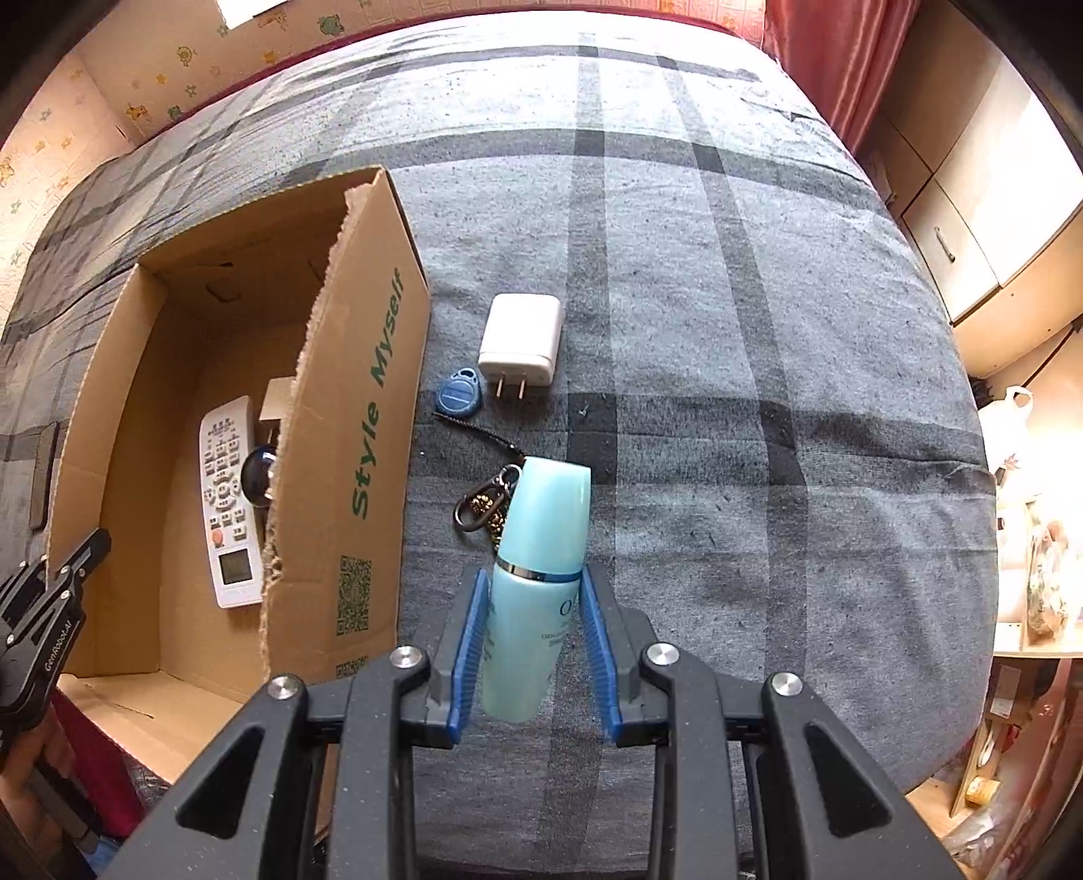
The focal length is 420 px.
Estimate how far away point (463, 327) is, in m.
0.253
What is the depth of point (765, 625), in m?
0.192
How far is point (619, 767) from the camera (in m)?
0.177
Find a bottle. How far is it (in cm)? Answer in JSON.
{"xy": [543, 545], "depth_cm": 11.2}
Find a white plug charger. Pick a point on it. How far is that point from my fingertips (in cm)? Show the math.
Where the fingertips would meet: pixel (537, 584), depth ≈ 12.9 cm
White plug charger: pixel (520, 340), depth ≈ 22.4 cm
Ahead = object depth - fingertip depth = 22.4 - 12.9 = 9.5 cm
Right of the fingertips ≈ -0.8 cm
Down from the fingertips ≈ -10.8 cm
Total distance = √(ahead² + right² + down²) = √(9.5² + (-0.8)² + (-10.8)²) = 14.4 cm
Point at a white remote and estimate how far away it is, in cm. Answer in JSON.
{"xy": [227, 426], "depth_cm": 21.6}
